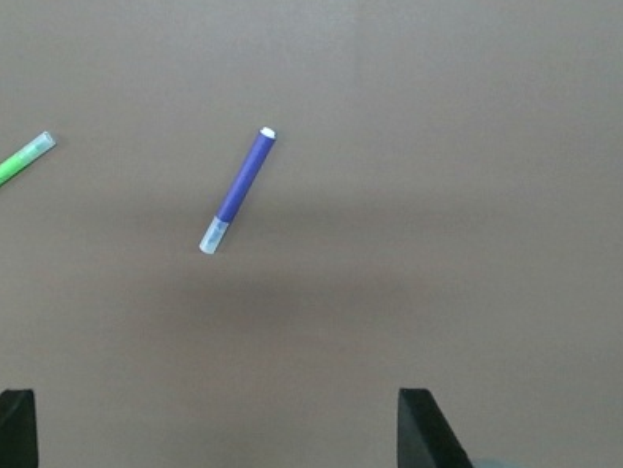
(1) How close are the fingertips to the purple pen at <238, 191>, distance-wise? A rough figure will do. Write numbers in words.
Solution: forty-one centimetres
